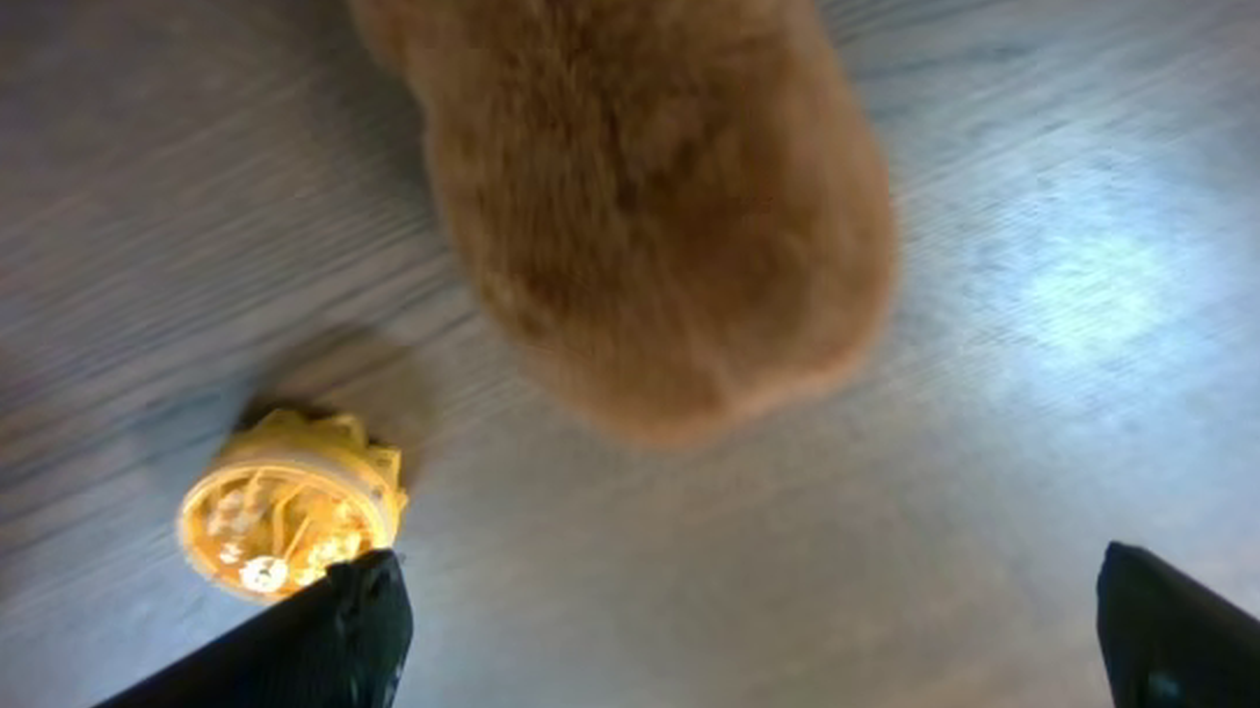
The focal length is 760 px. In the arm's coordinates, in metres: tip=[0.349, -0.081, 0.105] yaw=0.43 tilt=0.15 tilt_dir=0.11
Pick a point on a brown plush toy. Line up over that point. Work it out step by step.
Brown plush toy: pixel (660, 177)
Spot straight below the gripper: (672, 247)
Error right in the image ~ -0.005 m
Error up in the image ~ 0.040 m
Image right, in the arm's axes = (cos(yaw), sin(yaw)) = (cos(0.43), sin(0.43)) = (0.909, 0.417)
Image up, in the arm's axes = (-sin(yaw), cos(yaw)) = (-0.417, 0.909)
Move = error right * image right + error up * image up = -0.005 * (0.909, 0.417) + 0.040 * (-0.417, 0.909) = (-0.021, 0.034) m
Target = tip + move = (0.349, -0.081) + (-0.021, 0.034) = (0.328, -0.047) m
Length of the move = sqrt((-0.021)**2 + 0.034**2) = 0.040 m
Already lined up (within 0.02 m)? 0.040 >= 0.02, so no
